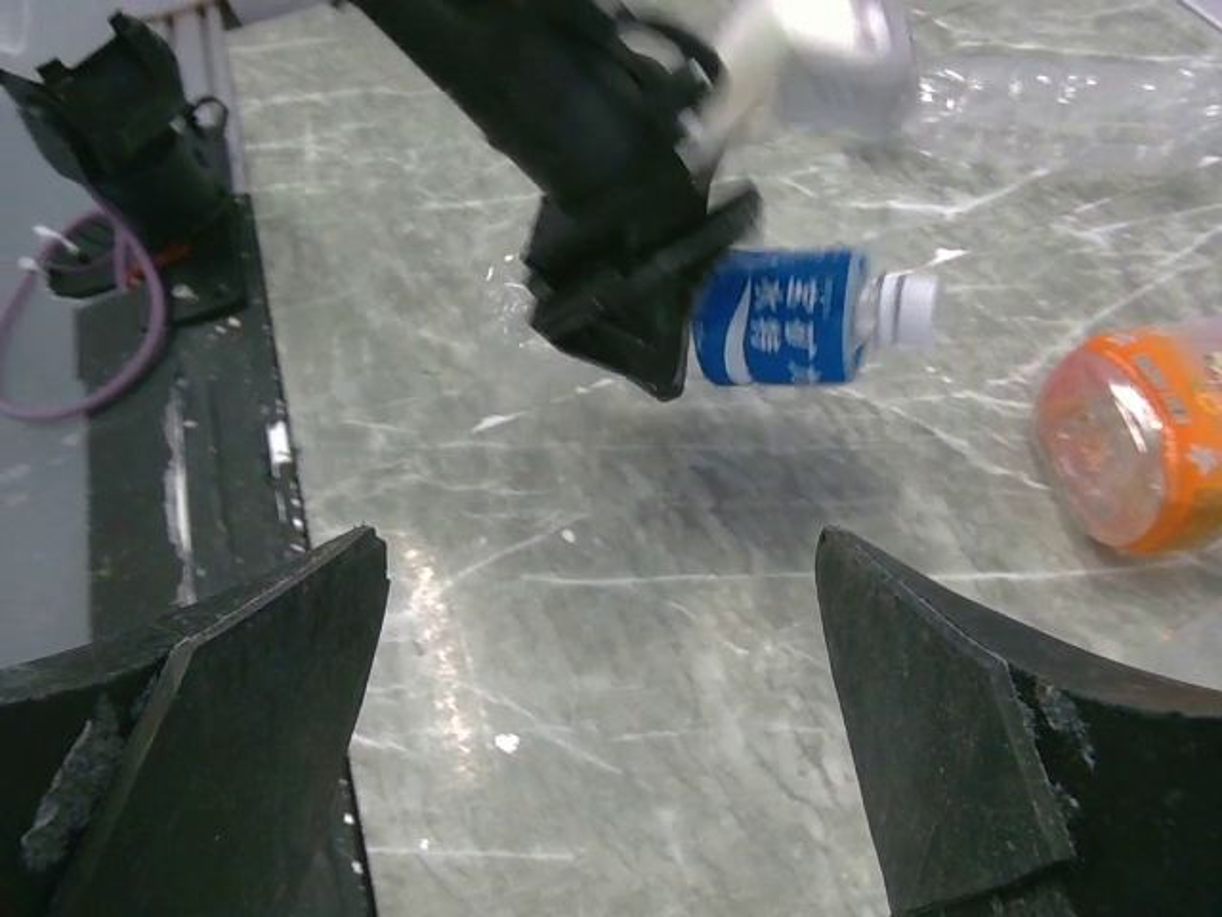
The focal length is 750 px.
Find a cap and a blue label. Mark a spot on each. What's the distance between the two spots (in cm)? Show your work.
Cap: at (905, 295), depth ≈ 30.8 cm
Blue label: at (774, 314), depth ≈ 31.6 cm
Gap across the image ≈ 5.3 cm
Depth gap = 31.6 - 30.8 = 0.8 cm
Straight-line distance = √(gap across the image² + depth gap²) = √(5.3² + 0.8²) = 5.4 cm
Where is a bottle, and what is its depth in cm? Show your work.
Position in the image: (1131, 405)
Opposite edges: (1128, 331), (1128, 553)
Apparent size = 553 - 331 = 222 px
True size ≈ 10.2 cm
Distance from the camera = focal length × true size / apparent size = 750 × 10.2 / 222 = 34.5 cm
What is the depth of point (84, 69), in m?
0.413
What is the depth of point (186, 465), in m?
0.439
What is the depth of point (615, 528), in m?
0.399
